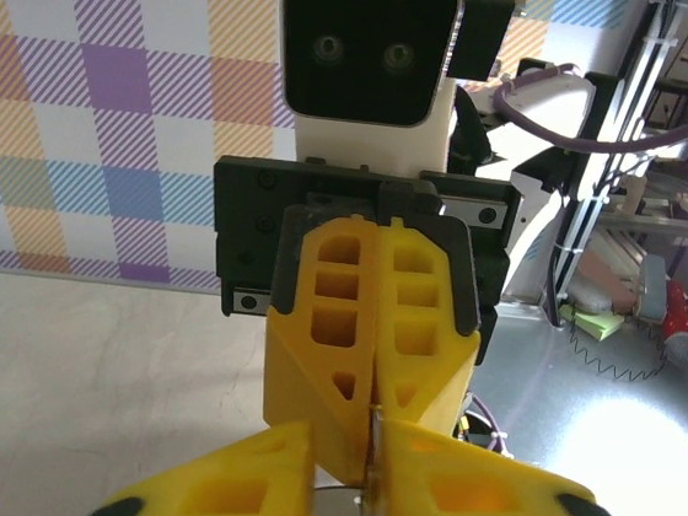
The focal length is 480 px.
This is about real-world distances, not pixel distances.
**What's the distance between pixel (138, 363) and pixel (559, 231)?**
646 mm

**What's the distance between pixel (515, 419) and pixel (684, 66)?**
4162 mm

**What's the distance between pixel (686, 73) and pixel (574, 488)?**
4623 mm

**closest to cam between pixel (559, 231) and pixel (138, 363)?**
Pixel (138, 363)

**Depth of pixel (574, 488) from the viewer?**
65 mm

